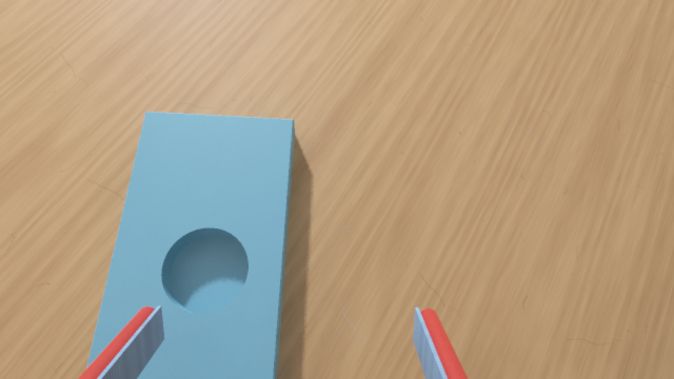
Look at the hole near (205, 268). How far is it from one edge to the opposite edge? 3.0 cm
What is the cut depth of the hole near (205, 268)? 0.9 cm
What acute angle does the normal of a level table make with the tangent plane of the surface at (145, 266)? 90°
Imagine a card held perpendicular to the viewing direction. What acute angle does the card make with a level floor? 21°
